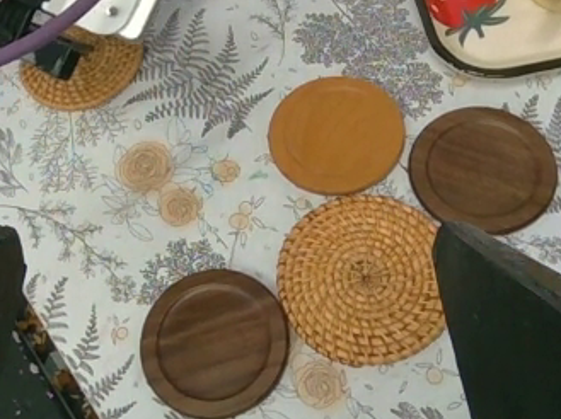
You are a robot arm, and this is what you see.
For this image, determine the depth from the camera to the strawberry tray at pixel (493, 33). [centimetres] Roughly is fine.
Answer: 51 cm
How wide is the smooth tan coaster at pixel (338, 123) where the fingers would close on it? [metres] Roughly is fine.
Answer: 0.09 m
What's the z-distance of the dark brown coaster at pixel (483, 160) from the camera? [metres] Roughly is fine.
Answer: 0.47 m
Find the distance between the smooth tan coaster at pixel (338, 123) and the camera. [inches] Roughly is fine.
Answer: 20 in
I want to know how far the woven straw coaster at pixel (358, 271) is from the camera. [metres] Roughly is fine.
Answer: 0.45 m
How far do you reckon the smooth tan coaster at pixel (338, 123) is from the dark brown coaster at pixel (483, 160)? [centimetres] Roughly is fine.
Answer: 10 cm
